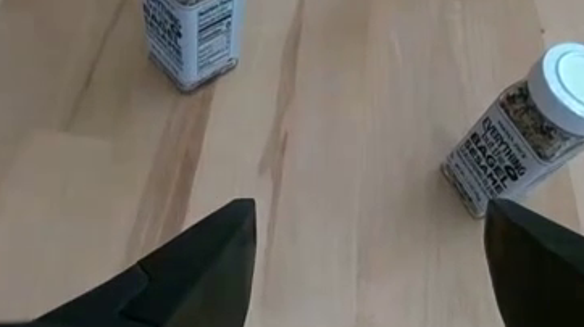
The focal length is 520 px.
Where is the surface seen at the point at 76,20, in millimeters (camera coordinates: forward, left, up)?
(326, 134, 90)

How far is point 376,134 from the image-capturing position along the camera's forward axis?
32.3 cm

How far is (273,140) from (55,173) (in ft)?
0.387

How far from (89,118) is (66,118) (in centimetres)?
1.2

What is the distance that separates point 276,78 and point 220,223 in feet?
0.810

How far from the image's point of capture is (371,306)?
27.3cm

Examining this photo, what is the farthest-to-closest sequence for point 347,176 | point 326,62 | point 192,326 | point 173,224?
1. point 326,62
2. point 347,176
3. point 173,224
4. point 192,326

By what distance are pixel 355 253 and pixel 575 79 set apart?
140 mm

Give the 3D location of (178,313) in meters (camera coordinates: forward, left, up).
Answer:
(0.064, 0.013, -0.018)

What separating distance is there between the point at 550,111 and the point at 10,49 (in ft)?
0.973

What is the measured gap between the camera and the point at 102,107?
0.990 ft

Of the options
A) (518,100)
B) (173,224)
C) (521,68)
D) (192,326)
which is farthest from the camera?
(521,68)

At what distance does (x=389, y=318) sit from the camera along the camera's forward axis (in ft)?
0.892

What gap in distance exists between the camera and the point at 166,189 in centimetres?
28.5

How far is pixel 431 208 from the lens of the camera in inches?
12.01

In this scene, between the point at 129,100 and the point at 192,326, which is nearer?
the point at 192,326

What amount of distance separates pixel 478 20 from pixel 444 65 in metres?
0.061

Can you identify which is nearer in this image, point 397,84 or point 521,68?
point 397,84

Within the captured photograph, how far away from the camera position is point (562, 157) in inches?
9.56

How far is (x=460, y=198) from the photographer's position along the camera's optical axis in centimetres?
31.1

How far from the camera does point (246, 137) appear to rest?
307mm

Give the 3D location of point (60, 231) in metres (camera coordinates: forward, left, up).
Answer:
(0.266, 0.114, -0.033)

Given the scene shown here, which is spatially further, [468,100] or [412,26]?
[412,26]
